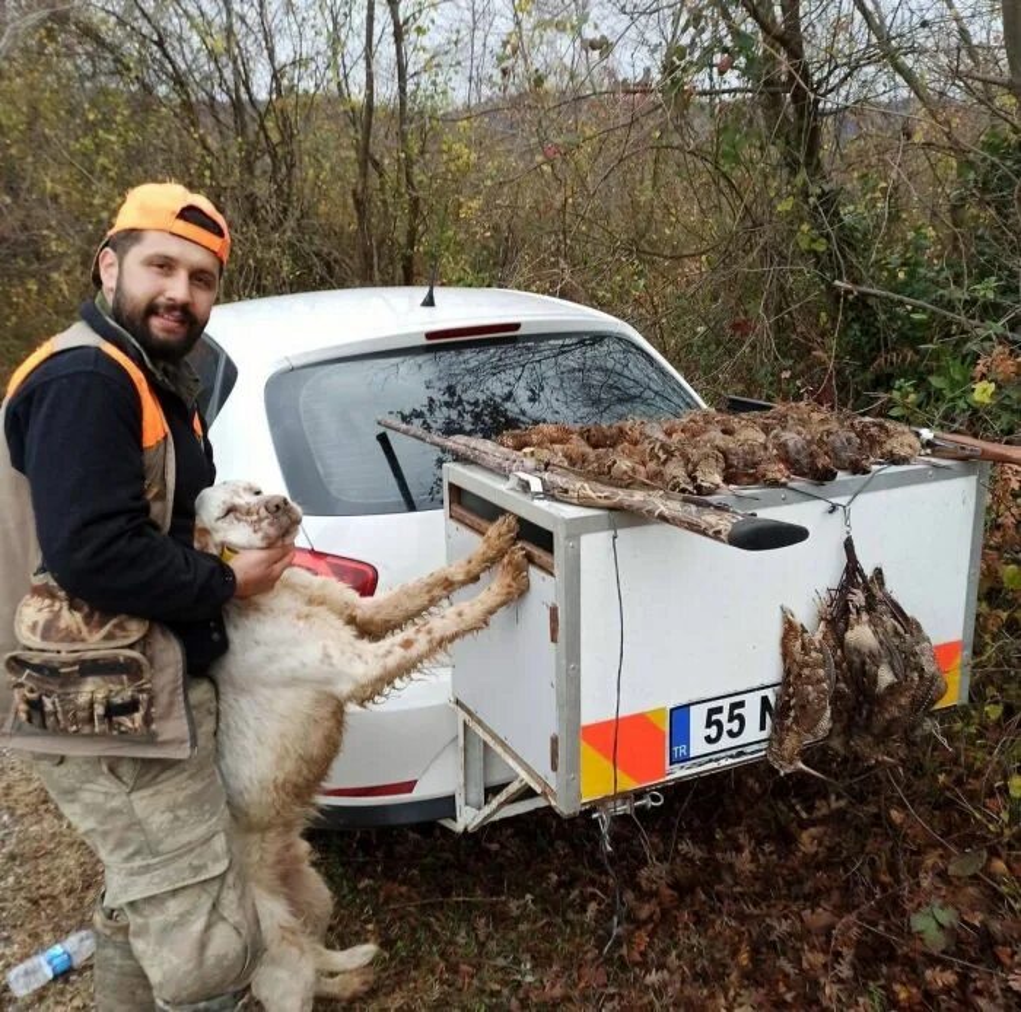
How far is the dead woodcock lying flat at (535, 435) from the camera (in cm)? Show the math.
Endpoints: (496, 439), (573, 434)
Physical size ≈ 23.0 cm
Apparent size = √((573 − 496)² + (439 − 434)²) = 77 px
Focal length ≈ 930 px
Depth = focal length × physical size / apparent size = 930 × 23.0 / 77 = 277.8 cm
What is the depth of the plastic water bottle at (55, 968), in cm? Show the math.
Endpoints: (8, 988), (94, 939)
Physical size ≈ 34.1 cm
Apparent size = √((94 − 8)² + (988 − 939)²) = 99 px
Depth = focal length × physical size / apparent size = 930 × 34.1 / 99 = 320.3 cm
